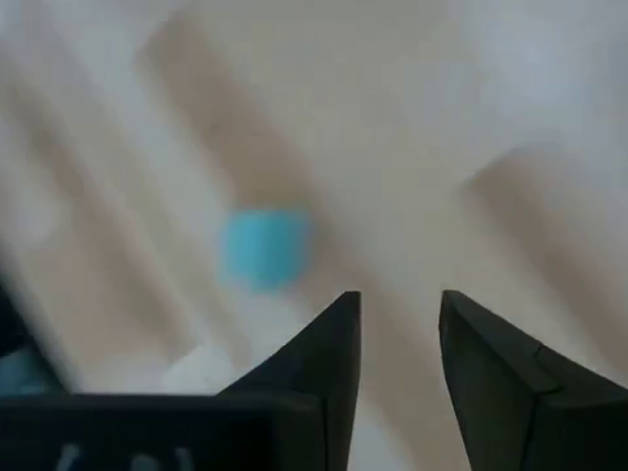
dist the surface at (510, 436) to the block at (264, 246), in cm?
Around 15.0 centimetres.
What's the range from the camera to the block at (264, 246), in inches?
7.9 inches, roughly.
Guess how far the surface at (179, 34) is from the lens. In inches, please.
It's roughly 8.5 inches from the lens.
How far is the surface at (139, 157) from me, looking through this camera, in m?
The depth is 0.230 metres.
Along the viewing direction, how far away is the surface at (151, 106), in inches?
8.9 inches from the camera.
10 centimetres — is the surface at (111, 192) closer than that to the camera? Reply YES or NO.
NO.
